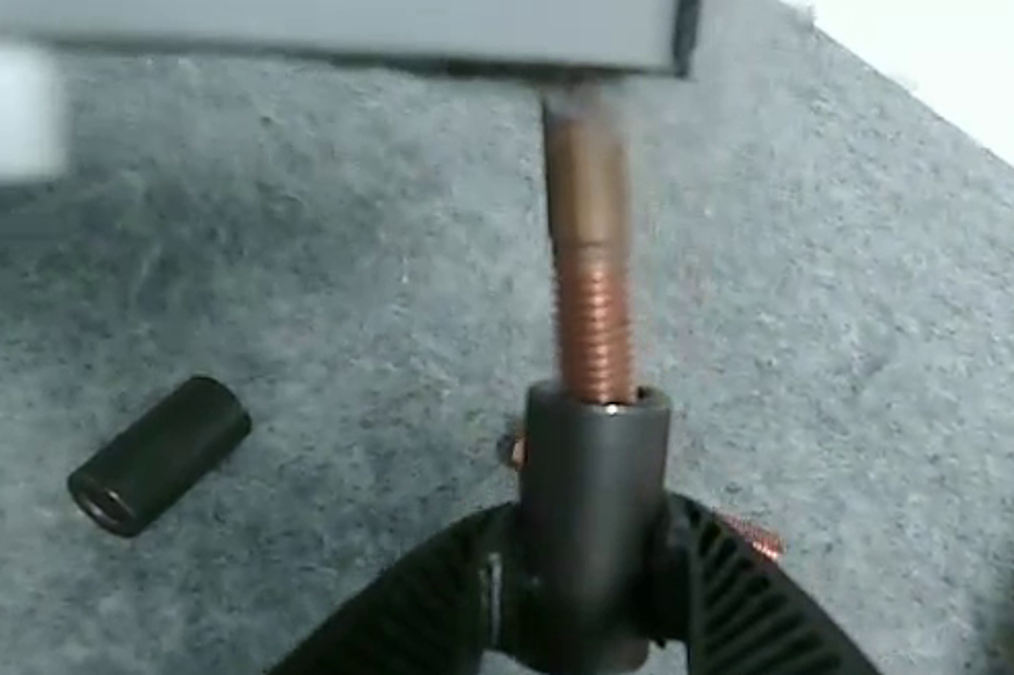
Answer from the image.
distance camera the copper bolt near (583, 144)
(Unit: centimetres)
10.9 centimetres

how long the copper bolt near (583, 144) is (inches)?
1.5 inches

